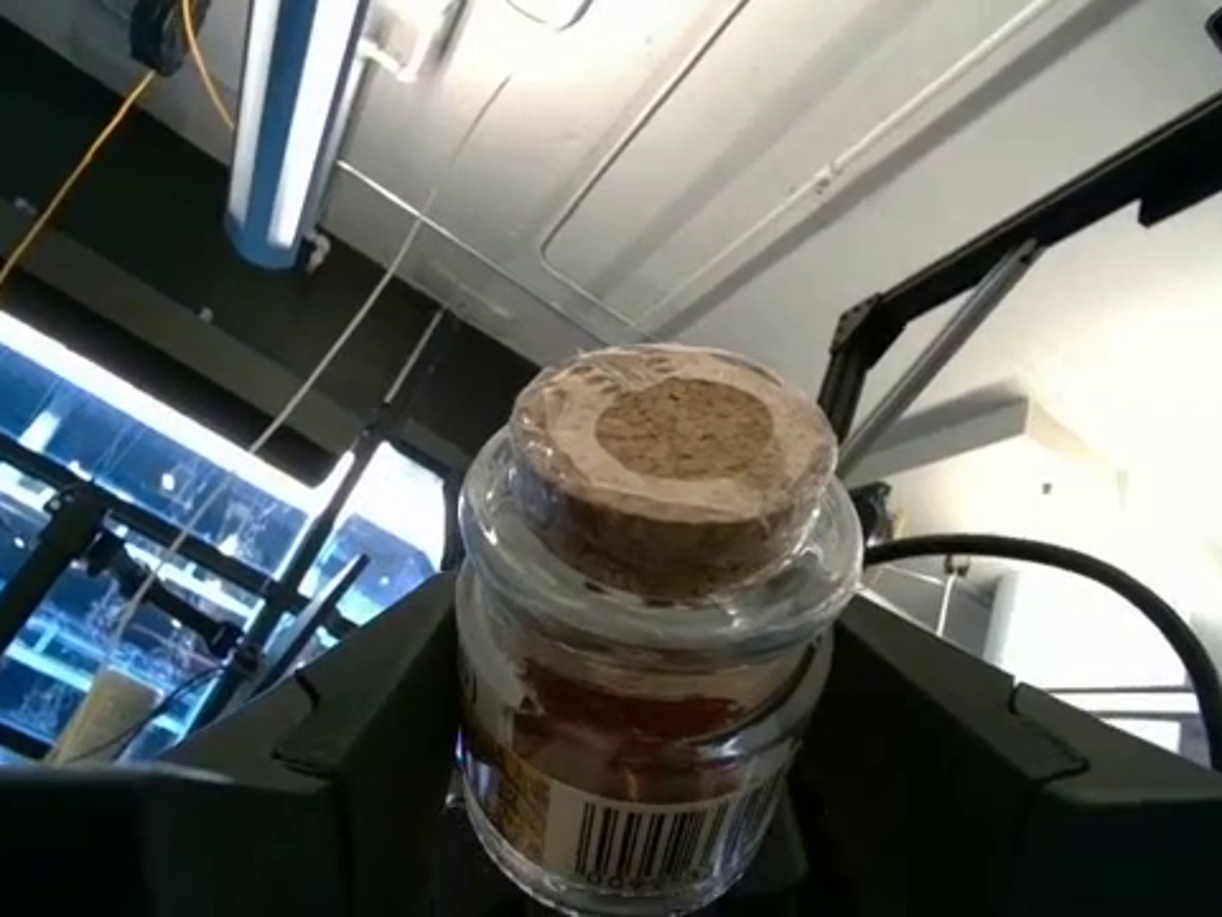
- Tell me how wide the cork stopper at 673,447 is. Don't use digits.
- Twenty-nine millimetres.
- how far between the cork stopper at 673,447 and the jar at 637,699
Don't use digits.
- Twenty-four millimetres.
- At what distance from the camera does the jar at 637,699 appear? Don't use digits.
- Seventy-six millimetres.
